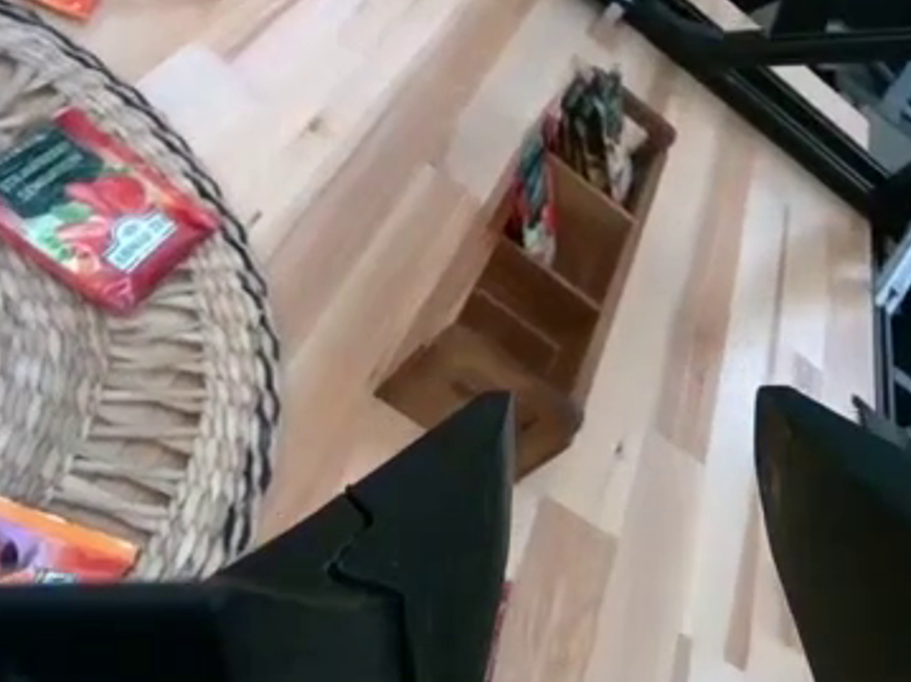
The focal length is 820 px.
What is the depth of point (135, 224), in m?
0.328
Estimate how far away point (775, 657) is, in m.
0.421
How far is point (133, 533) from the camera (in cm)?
27.6
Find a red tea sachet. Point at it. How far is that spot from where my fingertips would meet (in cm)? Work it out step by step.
Where the fingertips would meet: at (641, 430), depth ≈ 11.0 cm
Red tea sachet: at (67, 193), depth ≈ 31.7 cm
Forward = object depth − fingertip depth = 31.7 − 11.0 = 20.7 cm
Right of the fingertips ≈ -20.4 cm
Down from the fingertips ≈ -5.5 cm
Distance = √(forward² + right² + down²) = √(20.7² + (-20.4)² + (-5.5)²) = 29.6 cm
